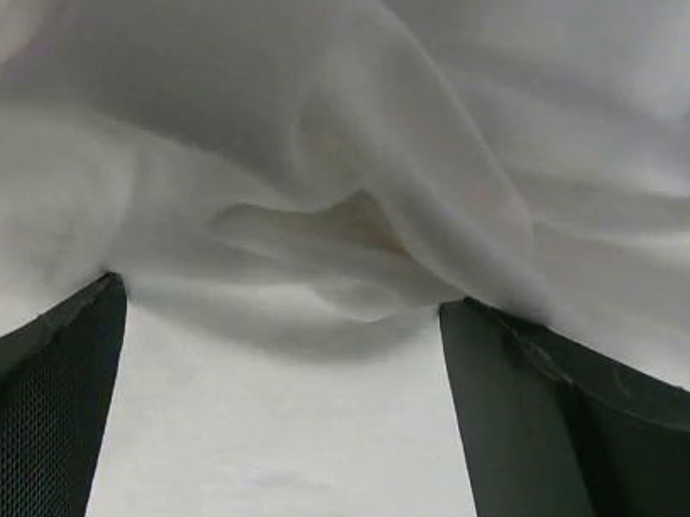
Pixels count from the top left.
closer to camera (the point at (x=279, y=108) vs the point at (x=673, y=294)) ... the point at (x=279, y=108)
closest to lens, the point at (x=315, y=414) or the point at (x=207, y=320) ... the point at (x=207, y=320)
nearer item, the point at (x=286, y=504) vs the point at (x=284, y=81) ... the point at (x=284, y=81)
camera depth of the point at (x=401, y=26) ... 111 mm
